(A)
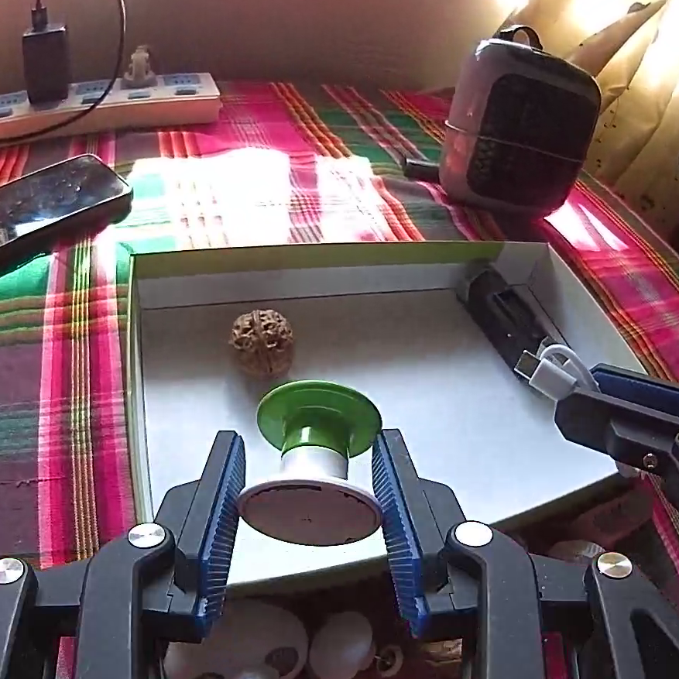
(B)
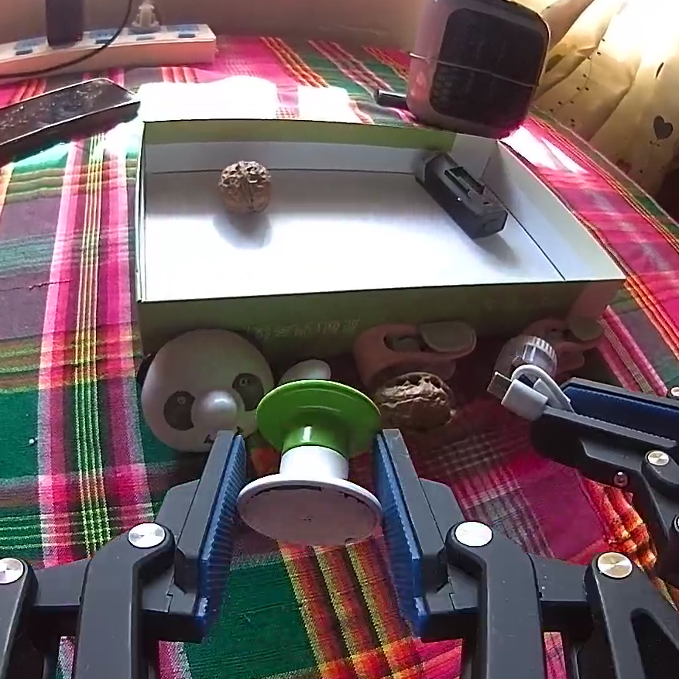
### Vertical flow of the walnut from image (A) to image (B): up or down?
up

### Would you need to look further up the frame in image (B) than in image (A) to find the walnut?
yes

